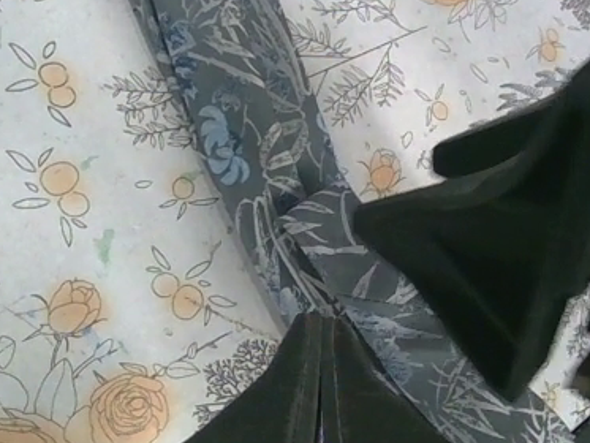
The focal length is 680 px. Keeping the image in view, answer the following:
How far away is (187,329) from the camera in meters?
0.25

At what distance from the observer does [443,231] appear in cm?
19.0

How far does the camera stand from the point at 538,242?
0.16 meters

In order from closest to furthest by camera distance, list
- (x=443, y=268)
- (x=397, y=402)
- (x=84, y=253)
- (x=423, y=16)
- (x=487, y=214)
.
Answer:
(x=397, y=402)
(x=487, y=214)
(x=443, y=268)
(x=84, y=253)
(x=423, y=16)

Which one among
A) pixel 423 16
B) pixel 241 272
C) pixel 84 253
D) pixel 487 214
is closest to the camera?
pixel 487 214

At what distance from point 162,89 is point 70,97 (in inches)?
1.31

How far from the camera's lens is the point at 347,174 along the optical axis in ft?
0.95

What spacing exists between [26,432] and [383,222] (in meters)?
0.13

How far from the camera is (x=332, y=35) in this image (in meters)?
0.30

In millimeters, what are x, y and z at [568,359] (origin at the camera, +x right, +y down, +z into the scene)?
(136, 69, 327)

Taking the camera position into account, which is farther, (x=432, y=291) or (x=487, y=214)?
(x=432, y=291)

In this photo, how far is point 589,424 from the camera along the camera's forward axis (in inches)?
12.75

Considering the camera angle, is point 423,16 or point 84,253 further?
point 423,16

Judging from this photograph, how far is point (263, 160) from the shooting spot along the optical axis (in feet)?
0.85

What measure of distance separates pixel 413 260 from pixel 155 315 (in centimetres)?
9.5

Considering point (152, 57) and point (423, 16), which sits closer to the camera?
point (152, 57)

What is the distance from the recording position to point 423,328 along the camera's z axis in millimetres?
250

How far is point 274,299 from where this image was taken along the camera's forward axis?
260 millimetres

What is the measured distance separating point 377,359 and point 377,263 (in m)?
0.04

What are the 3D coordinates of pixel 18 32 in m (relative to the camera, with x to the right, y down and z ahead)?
(-0.094, -0.064, 0.240)

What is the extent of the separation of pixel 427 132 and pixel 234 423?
0.802 ft

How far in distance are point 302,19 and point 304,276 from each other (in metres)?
0.12

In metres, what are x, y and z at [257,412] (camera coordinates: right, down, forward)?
(-0.005, 0.026, 0.091)
